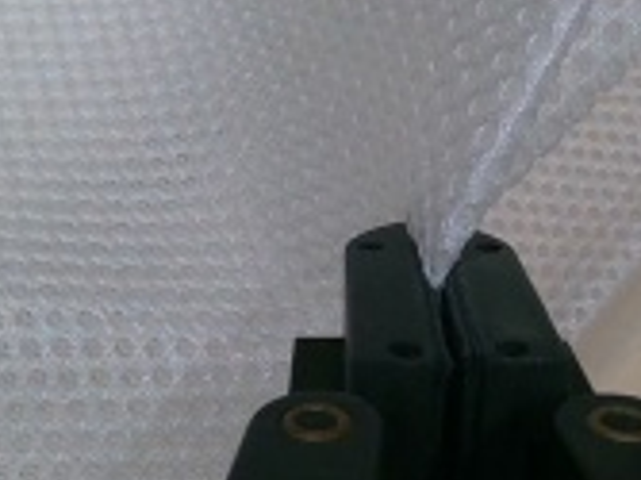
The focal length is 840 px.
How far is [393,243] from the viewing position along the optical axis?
0.357 ft

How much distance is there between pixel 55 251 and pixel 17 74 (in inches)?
1.63

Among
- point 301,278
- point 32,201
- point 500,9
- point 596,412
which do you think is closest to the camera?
point 596,412

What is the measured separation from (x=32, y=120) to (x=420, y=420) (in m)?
0.116

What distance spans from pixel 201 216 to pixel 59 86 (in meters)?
0.043

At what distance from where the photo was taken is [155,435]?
13.8cm

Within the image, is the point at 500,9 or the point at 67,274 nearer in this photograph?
the point at 500,9

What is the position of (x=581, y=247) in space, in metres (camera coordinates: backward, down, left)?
(-0.160, 0.002, -0.051)

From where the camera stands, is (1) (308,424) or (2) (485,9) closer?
(1) (308,424)

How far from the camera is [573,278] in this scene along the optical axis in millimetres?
158

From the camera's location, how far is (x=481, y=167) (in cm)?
10.7

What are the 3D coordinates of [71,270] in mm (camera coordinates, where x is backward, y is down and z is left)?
(-150, 6, 44)

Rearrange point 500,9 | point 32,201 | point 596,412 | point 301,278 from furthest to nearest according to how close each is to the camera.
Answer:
point 32,201 > point 301,278 > point 500,9 > point 596,412

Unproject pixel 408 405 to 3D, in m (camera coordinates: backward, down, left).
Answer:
(-0.082, 0.016, -0.009)

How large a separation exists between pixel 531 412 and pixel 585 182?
0.093 meters

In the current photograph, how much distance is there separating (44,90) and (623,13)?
0.114 metres

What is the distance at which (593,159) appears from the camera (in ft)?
0.538

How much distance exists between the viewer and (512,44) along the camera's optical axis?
0.354 feet

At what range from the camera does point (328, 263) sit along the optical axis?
13.6 cm

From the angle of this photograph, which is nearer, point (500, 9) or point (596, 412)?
point (596, 412)

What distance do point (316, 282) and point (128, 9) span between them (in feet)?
0.247

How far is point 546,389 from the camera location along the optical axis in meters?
0.080

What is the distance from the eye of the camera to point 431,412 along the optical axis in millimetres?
82
